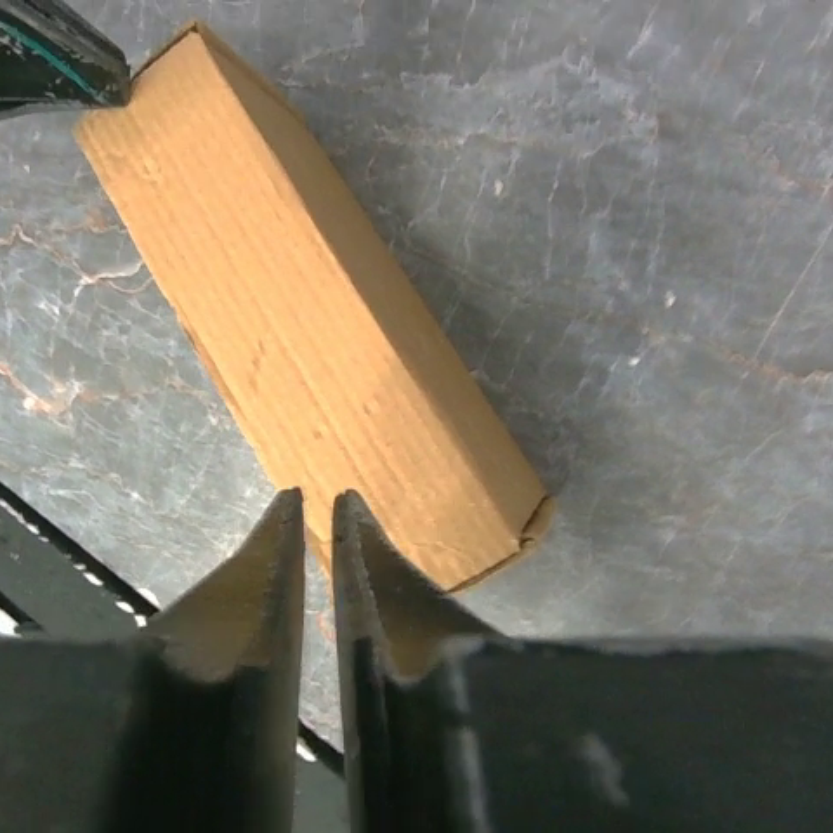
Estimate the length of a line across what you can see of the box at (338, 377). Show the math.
True size ≈ 17.6 cm
Opposite edges: (139, 73), (472, 581)
Size in the image = √((472 - 139)² + (581 - 73)²) = 607 px
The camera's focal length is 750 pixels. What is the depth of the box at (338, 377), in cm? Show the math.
Distance from the camera = focal length · true size / size in the image = 750 · 17.6 / 607 = 21.7 cm
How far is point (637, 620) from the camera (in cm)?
26.6
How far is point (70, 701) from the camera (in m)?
0.03
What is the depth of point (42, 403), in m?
0.36
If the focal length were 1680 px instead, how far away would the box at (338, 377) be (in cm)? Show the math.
Distance from the camera = focal length · true size / size in the image = 1680 · 17.6 / 607 = 48.7 cm
